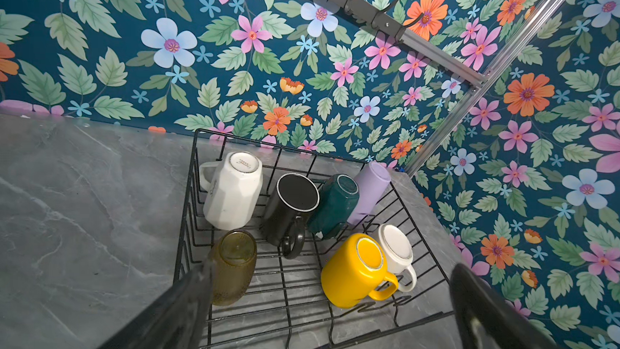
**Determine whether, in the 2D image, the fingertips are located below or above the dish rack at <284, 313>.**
above

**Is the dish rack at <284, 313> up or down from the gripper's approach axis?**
down

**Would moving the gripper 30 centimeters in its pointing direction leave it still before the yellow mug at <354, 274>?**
nope

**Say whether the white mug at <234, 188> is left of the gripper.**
yep

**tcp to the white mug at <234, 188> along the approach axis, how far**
23.6 centimeters

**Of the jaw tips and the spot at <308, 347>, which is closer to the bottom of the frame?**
the spot at <308, 347>

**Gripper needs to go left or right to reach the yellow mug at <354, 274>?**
right

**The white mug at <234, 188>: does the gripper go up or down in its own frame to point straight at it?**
down

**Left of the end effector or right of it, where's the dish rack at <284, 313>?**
left

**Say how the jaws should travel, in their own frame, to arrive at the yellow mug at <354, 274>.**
3.7 centimeters to the right, 24.7 centimeters down, 18.2 centimeters forward

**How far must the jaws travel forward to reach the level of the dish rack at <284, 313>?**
17.0 centimeters

